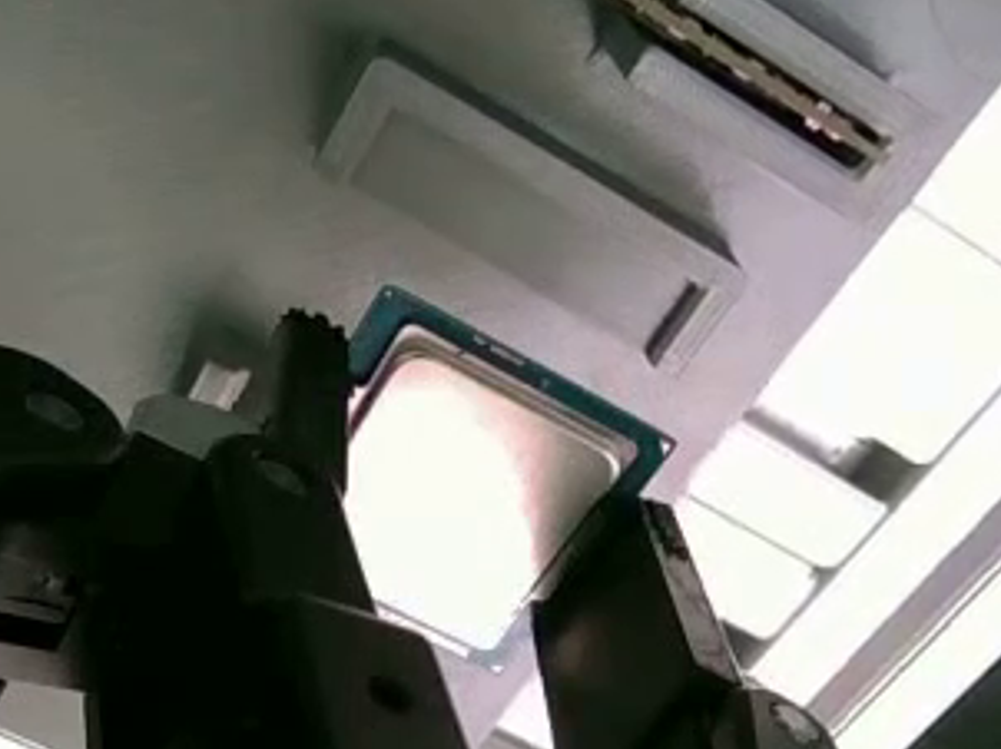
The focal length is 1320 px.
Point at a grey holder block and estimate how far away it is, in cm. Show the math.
Location: (515, 197)
Endpoints: (348, 101), (719, 321)
Size in the image = √((719 − 348)² + (321 − 101)²) = 431 px
True size ≈ 5.8 cm
Distance = focal length × true size / size in the image = 1320 × 5.8 / 431 = 17.8 cm
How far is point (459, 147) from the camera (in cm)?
16.8
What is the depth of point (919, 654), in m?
0.229
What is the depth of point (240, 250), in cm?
18.7
